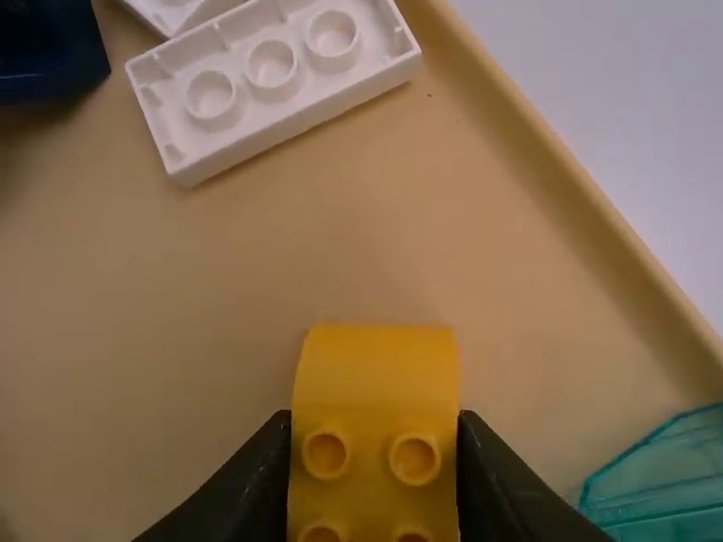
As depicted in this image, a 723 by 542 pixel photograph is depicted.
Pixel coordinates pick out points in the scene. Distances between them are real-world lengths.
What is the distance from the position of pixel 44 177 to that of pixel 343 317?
0.09 metres

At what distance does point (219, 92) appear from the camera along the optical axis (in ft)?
0.35

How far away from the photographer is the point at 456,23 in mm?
107

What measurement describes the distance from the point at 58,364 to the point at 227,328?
4.6 cm

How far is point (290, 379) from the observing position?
10.6cm

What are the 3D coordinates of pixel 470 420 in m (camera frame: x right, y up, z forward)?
(0.019, -0.028, 0.085)

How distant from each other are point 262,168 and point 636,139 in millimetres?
93

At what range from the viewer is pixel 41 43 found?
4.14 inches

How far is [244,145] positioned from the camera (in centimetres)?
10.6

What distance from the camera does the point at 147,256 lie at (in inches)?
4.45

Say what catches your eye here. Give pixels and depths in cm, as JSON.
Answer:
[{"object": "yellow block", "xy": [375, 378], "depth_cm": 8.6}, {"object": "white brick", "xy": [272, 79], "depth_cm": 10.6}]

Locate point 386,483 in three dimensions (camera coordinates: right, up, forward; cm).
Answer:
(0.3, -3.8, 8.0)

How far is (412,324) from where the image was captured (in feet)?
0.34

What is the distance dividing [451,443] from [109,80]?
12.7 cm

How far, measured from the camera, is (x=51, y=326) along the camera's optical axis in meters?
0.11
